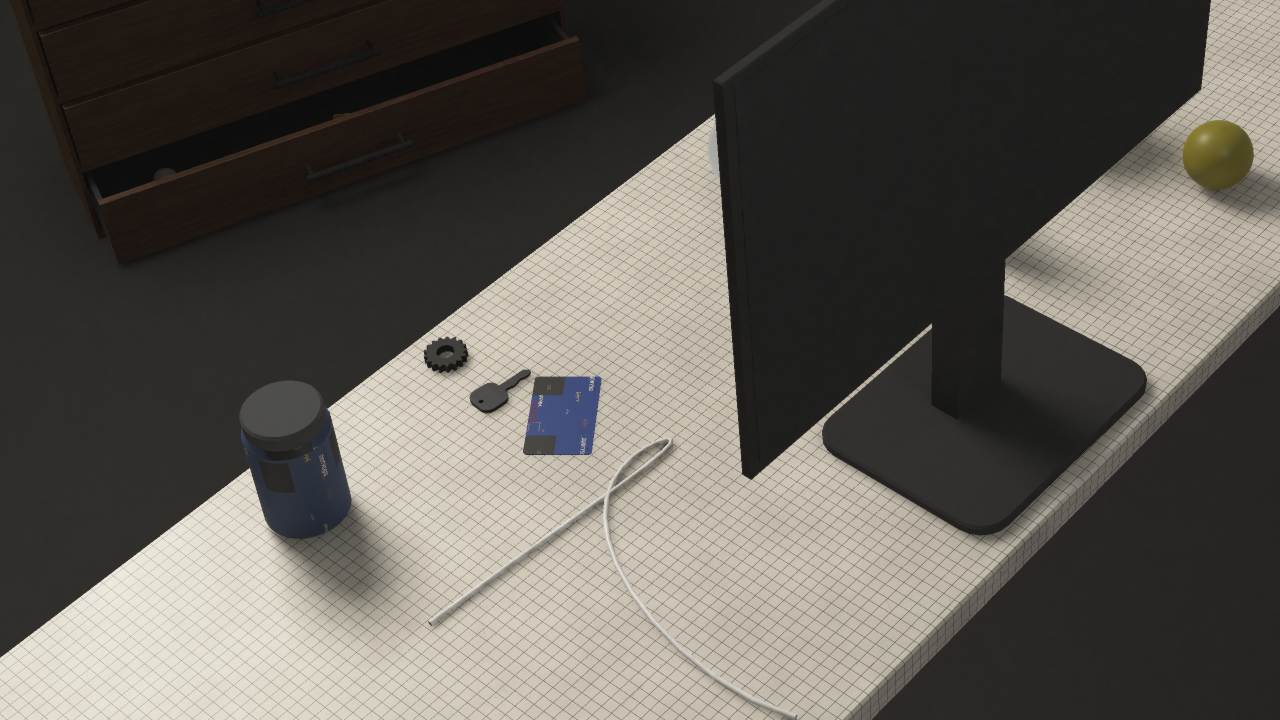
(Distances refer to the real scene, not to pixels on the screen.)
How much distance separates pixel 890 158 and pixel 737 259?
14.8cm

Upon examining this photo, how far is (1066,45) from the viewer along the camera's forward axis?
5.167ft

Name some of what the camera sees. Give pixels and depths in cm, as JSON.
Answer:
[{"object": "monitor", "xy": [920, 228], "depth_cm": 153.5}, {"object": "ball", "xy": [1218, 154], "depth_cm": 187.6}]

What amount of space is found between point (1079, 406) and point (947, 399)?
102 millimetres

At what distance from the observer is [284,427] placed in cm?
164.5

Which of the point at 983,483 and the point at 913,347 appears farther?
the point at 913,347

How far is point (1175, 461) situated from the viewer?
290.1cm

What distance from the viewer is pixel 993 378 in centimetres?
175.0

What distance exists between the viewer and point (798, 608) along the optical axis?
5.340 feet

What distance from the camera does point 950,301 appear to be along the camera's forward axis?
1618 mm

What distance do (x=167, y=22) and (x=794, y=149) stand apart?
201.9 centimetres

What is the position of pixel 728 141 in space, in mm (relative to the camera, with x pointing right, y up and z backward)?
(51, 127, -1318)

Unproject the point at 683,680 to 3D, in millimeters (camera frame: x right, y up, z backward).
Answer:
(31, -225, -1590)

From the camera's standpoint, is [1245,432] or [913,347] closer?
[913,347]

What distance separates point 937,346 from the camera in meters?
1.700

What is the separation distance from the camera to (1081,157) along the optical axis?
1670 millimetres

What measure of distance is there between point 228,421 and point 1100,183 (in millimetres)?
1524

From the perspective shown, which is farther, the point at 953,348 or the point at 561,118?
the point at 561,118
